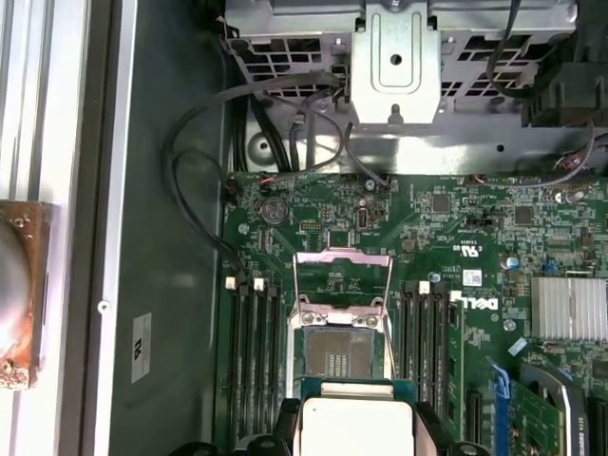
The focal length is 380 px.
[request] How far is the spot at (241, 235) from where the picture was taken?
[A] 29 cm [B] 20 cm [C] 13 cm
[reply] [A]
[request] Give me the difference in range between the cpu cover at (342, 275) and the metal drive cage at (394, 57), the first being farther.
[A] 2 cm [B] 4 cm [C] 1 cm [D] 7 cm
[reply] [D]
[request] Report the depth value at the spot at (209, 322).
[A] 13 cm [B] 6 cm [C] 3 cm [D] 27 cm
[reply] [D]
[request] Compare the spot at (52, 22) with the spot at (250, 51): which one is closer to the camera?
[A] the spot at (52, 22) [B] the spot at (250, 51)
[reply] [B]
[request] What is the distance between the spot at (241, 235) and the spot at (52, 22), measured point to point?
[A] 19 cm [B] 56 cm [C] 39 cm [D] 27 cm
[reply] [D]
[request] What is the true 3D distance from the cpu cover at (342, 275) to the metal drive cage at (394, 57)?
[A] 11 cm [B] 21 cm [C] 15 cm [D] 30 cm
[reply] [C]
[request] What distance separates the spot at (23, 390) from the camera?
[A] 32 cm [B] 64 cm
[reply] [A]
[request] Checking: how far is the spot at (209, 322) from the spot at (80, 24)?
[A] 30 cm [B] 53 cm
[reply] [A]
